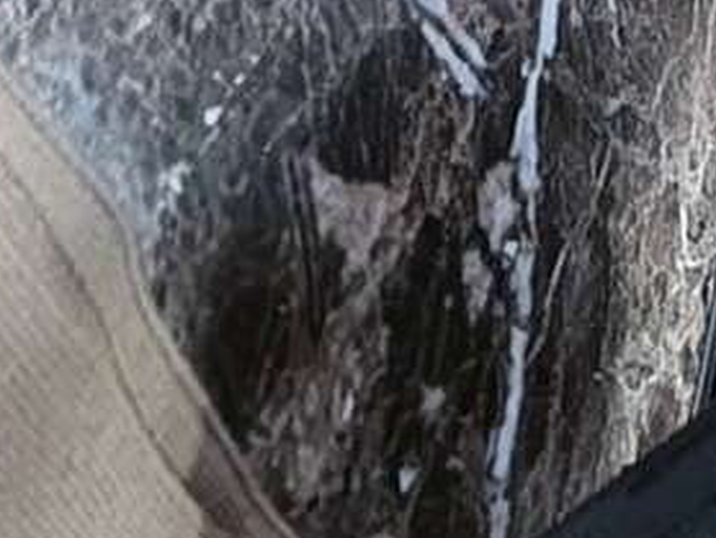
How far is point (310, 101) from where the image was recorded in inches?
4.18

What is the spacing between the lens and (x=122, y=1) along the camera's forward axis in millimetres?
86

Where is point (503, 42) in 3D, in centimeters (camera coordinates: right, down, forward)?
(2.4, -3.7, 14.0)

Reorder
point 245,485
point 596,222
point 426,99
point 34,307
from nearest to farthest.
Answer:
point 34,307
point 245,485
point 426,99
point 596,222

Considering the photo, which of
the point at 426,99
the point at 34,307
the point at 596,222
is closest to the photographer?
the point at 34,307

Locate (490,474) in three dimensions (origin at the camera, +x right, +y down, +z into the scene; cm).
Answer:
(2.1, 3.2, 13.4)

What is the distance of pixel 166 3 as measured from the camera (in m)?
0.090

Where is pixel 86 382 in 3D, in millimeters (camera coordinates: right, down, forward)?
(-25, 10, 77)

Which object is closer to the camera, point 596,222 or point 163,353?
point 163,353

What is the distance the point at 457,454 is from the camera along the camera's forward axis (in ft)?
0.417

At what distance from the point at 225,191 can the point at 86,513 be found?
0.038 metres

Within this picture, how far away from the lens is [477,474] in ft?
0.431

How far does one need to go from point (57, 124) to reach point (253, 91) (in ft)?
0.085

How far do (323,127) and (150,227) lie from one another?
0.095ft

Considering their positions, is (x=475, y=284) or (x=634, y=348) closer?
(x=475, y=284)

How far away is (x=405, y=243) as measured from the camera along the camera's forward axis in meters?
0.119

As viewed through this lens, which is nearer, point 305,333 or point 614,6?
point 305,333

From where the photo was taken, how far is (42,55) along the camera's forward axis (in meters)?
0.079

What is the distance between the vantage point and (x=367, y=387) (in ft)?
0.369

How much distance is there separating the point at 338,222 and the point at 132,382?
3.7cm

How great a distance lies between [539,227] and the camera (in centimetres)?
14.7

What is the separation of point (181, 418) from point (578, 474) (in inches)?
3.70

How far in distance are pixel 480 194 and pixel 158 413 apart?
67 millimetres
